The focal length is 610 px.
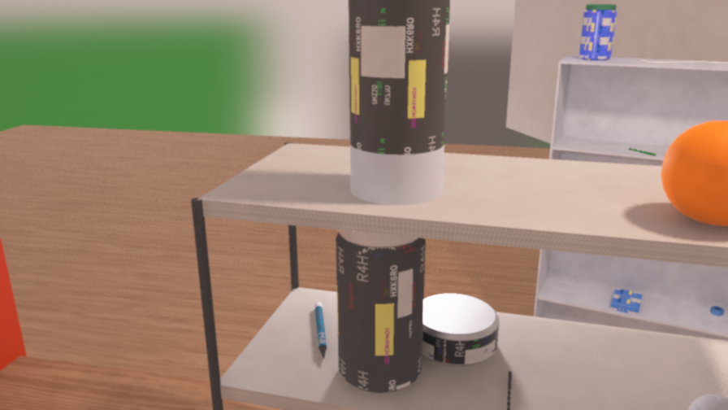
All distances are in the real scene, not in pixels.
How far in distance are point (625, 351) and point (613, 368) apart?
36mm

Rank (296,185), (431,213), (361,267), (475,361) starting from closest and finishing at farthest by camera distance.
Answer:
1. (431,213)
2. (361,267)
3. (296,185)
4. (475,361)

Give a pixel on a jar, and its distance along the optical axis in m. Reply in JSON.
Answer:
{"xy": [379, 309], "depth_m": 0.496}

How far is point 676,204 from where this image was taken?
0.425 m

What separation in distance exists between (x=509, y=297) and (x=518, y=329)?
1.951 meters

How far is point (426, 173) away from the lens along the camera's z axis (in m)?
0.468

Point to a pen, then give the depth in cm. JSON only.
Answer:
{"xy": [320, 329], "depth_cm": 61.5}

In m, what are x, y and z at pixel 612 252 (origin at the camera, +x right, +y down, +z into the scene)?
(0.168, 0.032, 0.411)

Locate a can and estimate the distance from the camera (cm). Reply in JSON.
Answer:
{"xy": [458, 330], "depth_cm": 56.0}

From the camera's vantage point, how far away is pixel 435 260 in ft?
9.365

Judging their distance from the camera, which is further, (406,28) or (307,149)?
(307,149)

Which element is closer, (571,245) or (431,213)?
(571,245)

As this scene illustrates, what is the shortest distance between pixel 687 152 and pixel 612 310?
1626 mm

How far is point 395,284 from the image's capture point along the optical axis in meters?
0.490

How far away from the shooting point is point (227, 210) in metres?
0.480

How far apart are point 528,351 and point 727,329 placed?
1518mm

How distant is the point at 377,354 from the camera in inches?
20.07

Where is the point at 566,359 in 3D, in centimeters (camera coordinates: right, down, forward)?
(19.2, 14.6, 57.7)

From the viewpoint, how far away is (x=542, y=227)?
0.424 meters

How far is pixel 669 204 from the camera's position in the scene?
0.468 m
